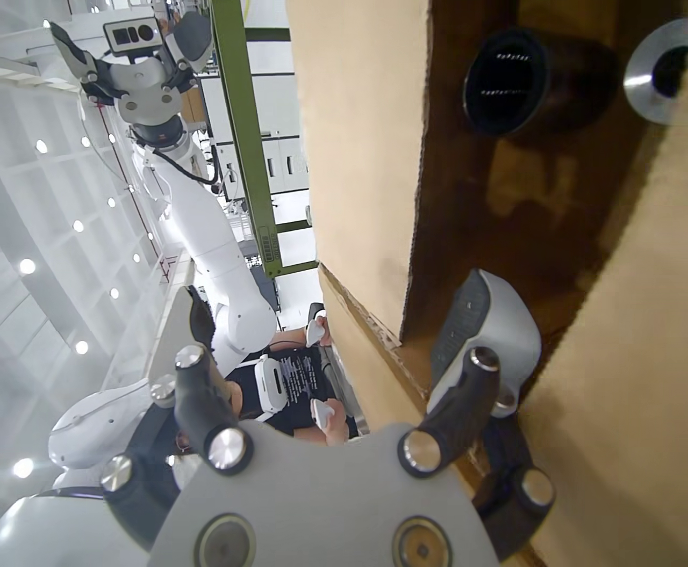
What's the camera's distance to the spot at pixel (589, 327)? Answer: 5.3 cm.
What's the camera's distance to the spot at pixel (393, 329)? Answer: 15.1 cm.
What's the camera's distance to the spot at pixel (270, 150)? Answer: 165.0 cm.
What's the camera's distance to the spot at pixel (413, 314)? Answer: 14.1 cm.
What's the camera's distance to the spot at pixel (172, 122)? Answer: 31.4 cm.
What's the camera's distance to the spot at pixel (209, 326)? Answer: 10.8 cm.
